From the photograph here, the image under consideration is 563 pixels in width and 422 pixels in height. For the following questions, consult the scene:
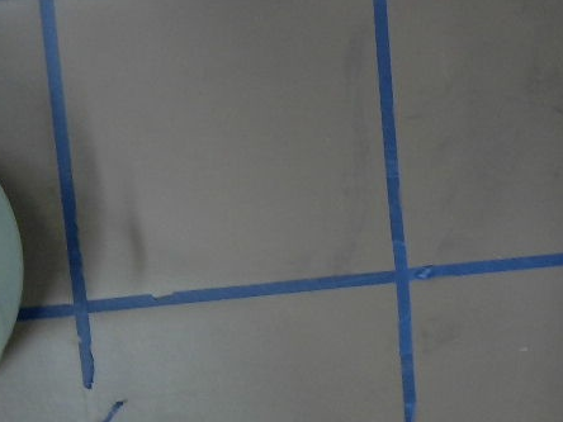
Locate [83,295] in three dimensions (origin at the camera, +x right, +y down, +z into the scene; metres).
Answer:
(-0.151, 0.065, 0.455)

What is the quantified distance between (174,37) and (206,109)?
0.185 ft

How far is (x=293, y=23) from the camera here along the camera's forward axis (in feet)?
1.444

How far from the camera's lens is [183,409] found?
45.9cm

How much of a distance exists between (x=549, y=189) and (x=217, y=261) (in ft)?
0.855

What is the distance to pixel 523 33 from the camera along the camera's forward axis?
17.20 inches

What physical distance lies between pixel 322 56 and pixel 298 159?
0.077m

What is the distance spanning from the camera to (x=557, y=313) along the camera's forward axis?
44.9 cm

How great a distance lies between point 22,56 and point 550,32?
15.36 inches

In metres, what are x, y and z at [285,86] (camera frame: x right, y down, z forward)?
(0.004, -0.092, 0.443)

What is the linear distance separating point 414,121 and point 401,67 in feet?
0.132

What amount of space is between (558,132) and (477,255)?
111mm

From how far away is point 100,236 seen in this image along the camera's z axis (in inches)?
17.80

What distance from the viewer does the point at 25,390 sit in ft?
1.508

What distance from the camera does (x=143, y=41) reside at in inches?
17.42

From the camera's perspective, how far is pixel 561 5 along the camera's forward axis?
43.5 cm

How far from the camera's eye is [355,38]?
0.440 metres

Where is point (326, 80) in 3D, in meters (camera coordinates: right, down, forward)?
(0.034, -0.097, 0.442)
